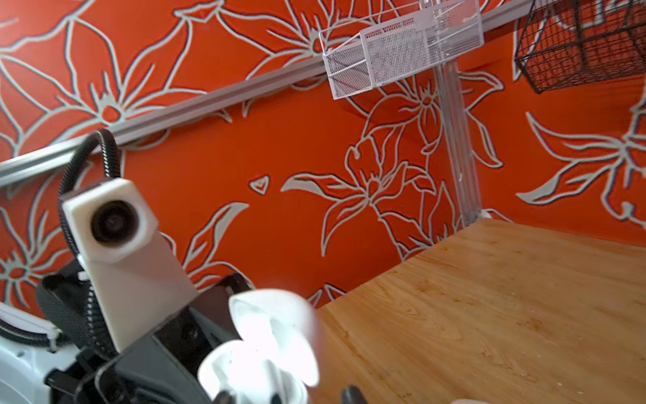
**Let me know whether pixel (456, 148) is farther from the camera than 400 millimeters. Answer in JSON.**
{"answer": true}

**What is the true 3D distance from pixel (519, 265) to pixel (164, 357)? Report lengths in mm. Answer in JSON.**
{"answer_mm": 635}

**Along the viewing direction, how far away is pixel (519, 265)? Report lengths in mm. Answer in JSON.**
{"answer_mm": 622}

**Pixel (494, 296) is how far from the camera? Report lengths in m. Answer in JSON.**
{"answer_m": 0.560}

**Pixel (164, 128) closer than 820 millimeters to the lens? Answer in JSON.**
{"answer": true}

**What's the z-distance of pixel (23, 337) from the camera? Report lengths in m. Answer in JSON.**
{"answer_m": 0.232}

